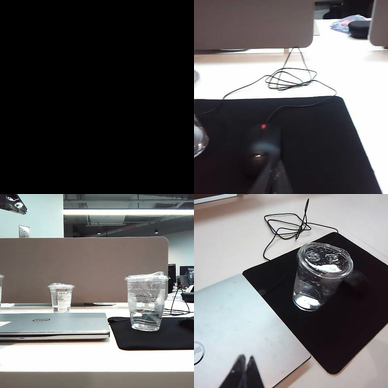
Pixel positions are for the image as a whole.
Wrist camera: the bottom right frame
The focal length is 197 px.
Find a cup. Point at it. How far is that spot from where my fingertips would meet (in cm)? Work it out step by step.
Where the fingertips would meet: at (246, 363), depth ≈ 9.5 cm
Cup: at (321, 277), depth ≈ 32.5 cm
Forward = object depth - fingertip depth = 32.5 - 9.5 = 23.0 cm
Right of the fingertips ≈ 10.0 cm
Down from the fingertips ≈ -4.9 cm
Distance = √(forward² + right² + down²) = √(23.0² + 10.0² + (-4.9)²) = 25.6 cm
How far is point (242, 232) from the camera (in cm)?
58.6
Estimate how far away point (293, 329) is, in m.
0.383
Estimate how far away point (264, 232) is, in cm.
59.9
